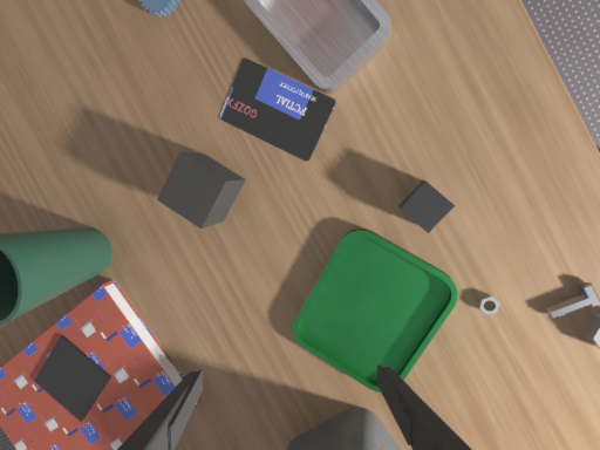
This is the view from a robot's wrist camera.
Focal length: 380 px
[INFO] range to the hex key near <577, 301>: 27.8 cm
[INFO] the tray near <374, 308> depth value: 31.6 cm
[INFO] distance from camera to the card near <277, 109>: 31.1 cm
[INFO] Euclidean distance the cup near <47, 265> to the cube near <425, 205>: 28.6 cm
